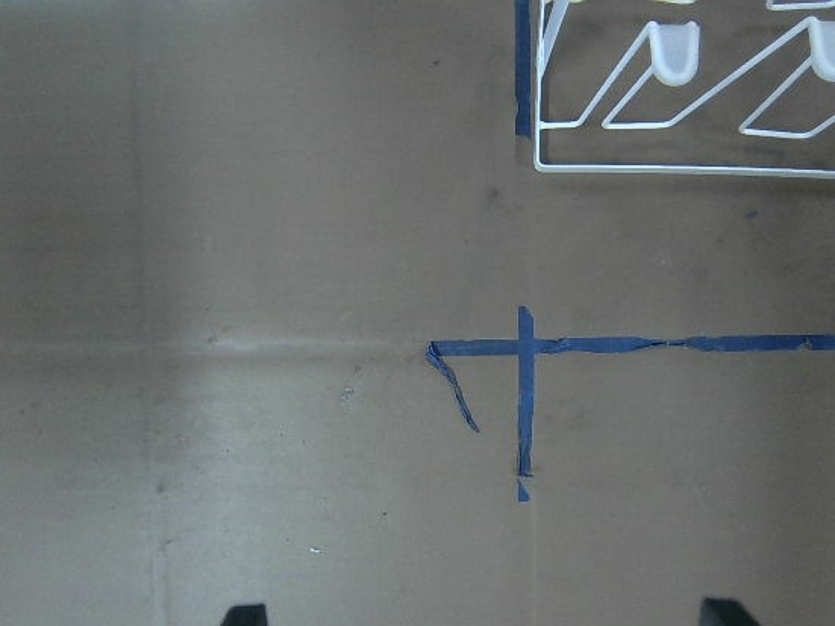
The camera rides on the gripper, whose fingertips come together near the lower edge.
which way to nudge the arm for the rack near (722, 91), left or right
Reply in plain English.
From what I can see, right.
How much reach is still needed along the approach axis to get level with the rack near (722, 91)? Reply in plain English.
Estimated 307 mm.
